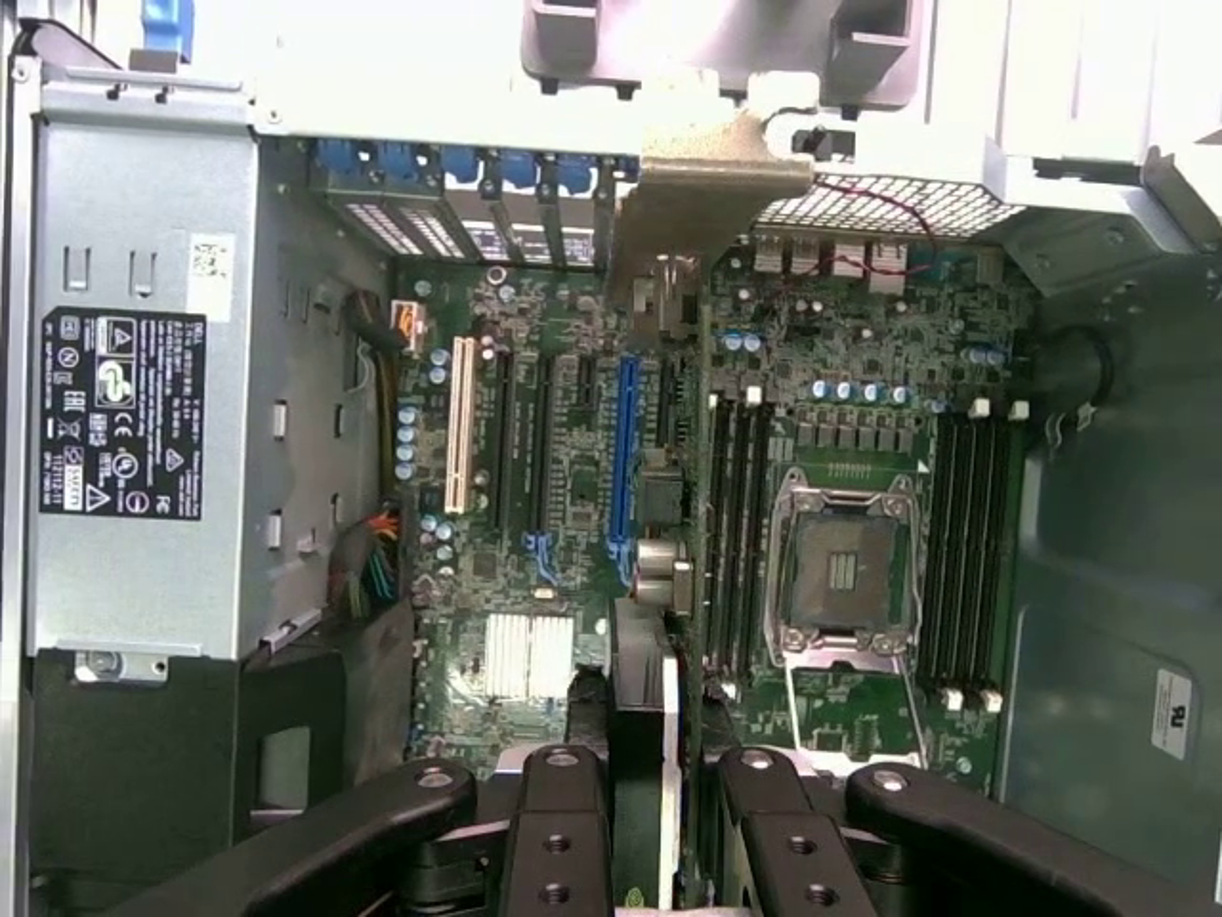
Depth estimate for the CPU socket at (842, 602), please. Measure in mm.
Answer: Around 384 millimeters
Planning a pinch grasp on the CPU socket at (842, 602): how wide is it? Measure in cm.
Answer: Around 7.6 centimeters
